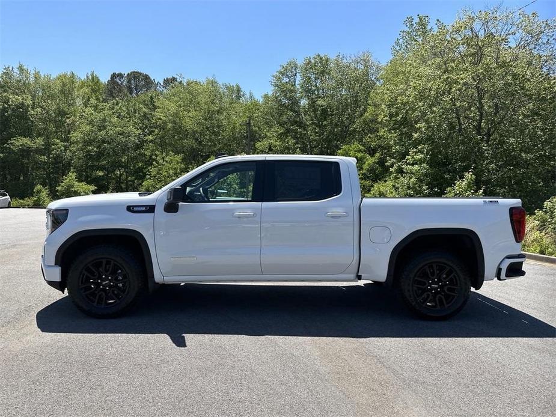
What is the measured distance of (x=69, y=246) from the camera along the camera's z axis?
515 centimetres

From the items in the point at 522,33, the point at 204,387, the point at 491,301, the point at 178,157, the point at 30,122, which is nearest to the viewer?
the point at 204,387

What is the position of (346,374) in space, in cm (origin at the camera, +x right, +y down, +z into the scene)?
(59, 144, 377)

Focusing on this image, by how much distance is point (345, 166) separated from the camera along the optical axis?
532cm

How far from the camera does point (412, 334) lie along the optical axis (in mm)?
4777

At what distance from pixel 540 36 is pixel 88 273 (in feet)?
71.7

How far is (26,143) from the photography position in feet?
147

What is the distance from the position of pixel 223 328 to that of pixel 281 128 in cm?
4220

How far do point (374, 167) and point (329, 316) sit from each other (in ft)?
79.9

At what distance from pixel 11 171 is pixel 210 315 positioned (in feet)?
167

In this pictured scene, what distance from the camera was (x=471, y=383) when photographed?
363 centimetres

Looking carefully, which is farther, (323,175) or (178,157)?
(178,157)

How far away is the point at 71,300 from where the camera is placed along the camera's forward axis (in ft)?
17.5

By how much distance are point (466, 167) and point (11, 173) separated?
46.8 meters

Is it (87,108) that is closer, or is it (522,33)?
(522,33)

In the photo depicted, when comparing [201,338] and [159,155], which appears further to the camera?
[159,155]

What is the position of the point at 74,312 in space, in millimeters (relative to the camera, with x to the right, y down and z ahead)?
(-2552, 1299, 5453)

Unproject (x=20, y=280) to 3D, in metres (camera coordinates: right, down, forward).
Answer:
(-4.19, 1.18, 7.07)

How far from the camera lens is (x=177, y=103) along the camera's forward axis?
5062 cm

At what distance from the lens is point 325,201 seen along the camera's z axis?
5121 millimetres

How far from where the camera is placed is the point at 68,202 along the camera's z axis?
5141mm

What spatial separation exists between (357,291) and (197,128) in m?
44.3

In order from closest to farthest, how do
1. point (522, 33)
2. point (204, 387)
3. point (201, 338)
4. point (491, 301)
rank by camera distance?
1. point (204, 387)
2. point (201, 338)
3. point (491, 301)
4. point (522, 33)
